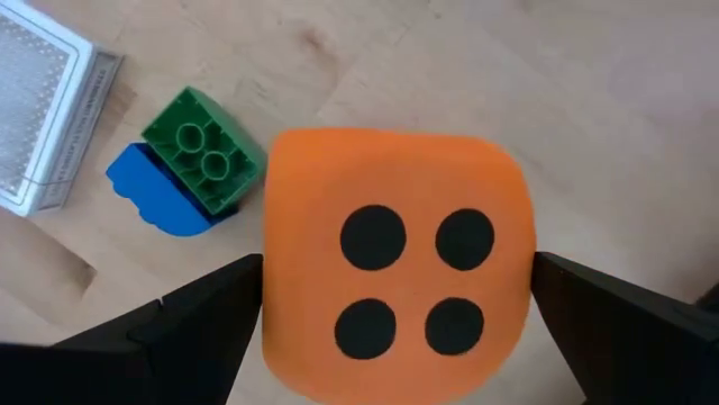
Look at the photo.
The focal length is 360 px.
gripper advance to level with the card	6.8cm
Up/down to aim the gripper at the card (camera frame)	up
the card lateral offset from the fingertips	left by 15.4cm
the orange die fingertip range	2.3cm
